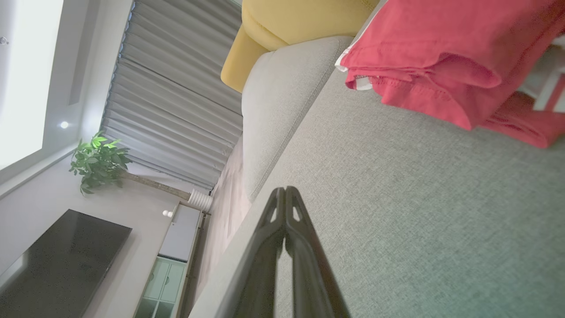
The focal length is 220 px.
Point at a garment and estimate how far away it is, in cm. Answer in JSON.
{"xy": [444, 54], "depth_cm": 10.2}
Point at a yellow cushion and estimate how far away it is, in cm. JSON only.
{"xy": [246, 51], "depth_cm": 246.1}
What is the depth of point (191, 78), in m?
3.297
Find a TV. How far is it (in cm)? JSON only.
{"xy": [51, 279], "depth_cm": 177.2}
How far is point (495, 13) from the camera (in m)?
0.092
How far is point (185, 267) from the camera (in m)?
2.319
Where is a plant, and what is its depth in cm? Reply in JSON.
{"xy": [100, 160], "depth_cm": 286.1}
